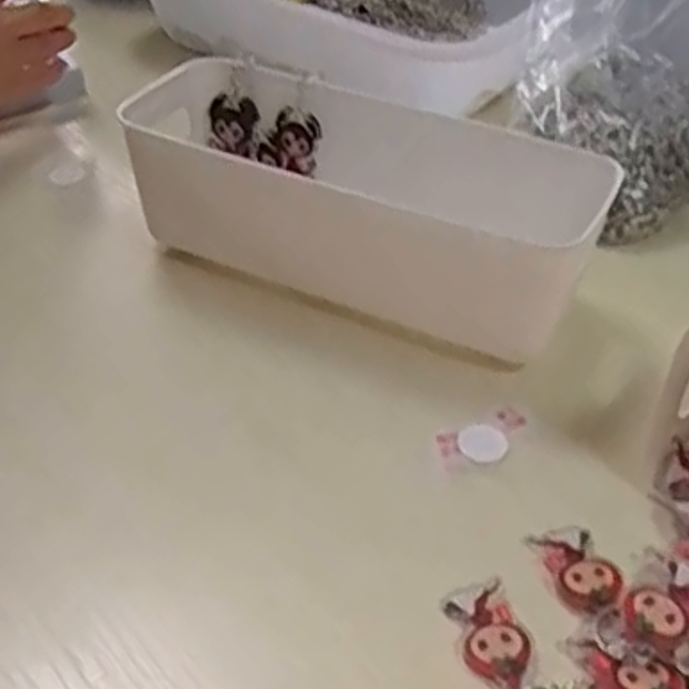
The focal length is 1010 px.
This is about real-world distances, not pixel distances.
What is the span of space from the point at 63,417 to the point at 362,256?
0.628 feet

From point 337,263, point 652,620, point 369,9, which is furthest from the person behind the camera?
point 369,9

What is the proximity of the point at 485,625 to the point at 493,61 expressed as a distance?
0.35 m

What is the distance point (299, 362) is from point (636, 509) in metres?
0.19

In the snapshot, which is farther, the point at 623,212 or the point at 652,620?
the point at 623,212

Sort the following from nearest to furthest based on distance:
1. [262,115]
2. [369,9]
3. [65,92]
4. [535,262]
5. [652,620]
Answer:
[652,620] < [535,262] < [262,115] < [65,92] < [369,9]

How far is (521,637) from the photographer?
389 mm

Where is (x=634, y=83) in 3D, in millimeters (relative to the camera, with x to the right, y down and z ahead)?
(176, -159, 604)

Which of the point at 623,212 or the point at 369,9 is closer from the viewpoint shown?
the point at 623,212

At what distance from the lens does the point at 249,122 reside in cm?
57.9

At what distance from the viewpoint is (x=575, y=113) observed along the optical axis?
0.57 meters

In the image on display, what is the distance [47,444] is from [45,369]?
47 millimetres

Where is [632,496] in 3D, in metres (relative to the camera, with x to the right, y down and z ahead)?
(0.125, 0.066, 0.442)

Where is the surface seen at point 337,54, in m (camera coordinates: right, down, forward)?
(-0.004, -0.176, 0.602)

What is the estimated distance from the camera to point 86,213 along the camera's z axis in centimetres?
60.4

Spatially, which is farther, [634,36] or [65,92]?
[65,92]

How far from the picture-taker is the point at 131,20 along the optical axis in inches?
30.50

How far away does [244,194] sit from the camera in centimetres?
51.4

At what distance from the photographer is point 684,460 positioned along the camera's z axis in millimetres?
437

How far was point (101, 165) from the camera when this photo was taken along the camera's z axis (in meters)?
0.66

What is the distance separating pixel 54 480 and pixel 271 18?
1.025 feet

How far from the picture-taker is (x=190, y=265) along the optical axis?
566mm

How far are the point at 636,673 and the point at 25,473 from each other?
0.33m
